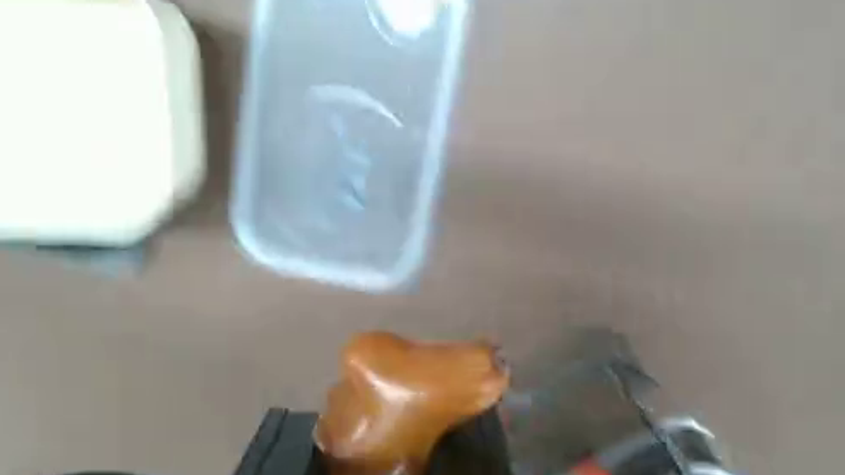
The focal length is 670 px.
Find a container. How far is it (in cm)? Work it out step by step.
Pixel: (360, 7)
Opposite edges: (246, 87), (447, 121)
Size in the image = √((447 - 246)² + (121 - 87)²) = 204 px
Actual size ≈ 11.3 cm
Distance from the camera = focal length · actual size / size in the image = 670 · 11.3 / 204 = 37.1 cm
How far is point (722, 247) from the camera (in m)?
0.363
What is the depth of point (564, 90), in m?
0.351
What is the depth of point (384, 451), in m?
0.124
